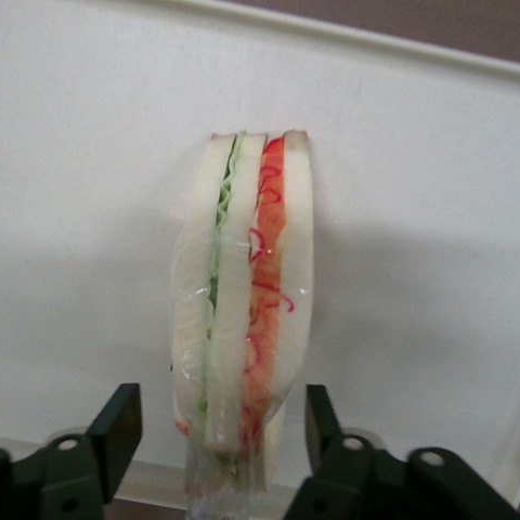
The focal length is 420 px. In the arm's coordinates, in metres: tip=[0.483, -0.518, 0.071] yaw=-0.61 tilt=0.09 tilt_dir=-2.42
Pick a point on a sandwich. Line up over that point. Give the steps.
Sandwich: pixel (243, 293)
Going straight down, the gripper lands at: (225, 400)
Offset right in the picture ~ 0.008 m
Offset up in the picture ~ 0.045 m
Picture right, in the arm's axes = (cos(yaw), sin(yaw)) = (cos(-0.61), sin(-0.61)) = (0.820, -0.573)
Picture up, in the arm's axes = (-sin(yaw), cos(yaw)) = (0.573, 0.820)
Move = offset right * picture right + offset up * picture up = 0.008 * (0.820, -0.573) + 0.045 * (0.573, 0.820) = (0.032, 0.032) m
Goal = tip + move = (0.483, -0.518) + (0.032, 0.032) = (0.515, -0.486) m
Distance to move = sqrt(0.032**2 + 0.032**2) = 0.045 m
Already lined up (within 0.02 m)? 0.045 >= 0.02, so no
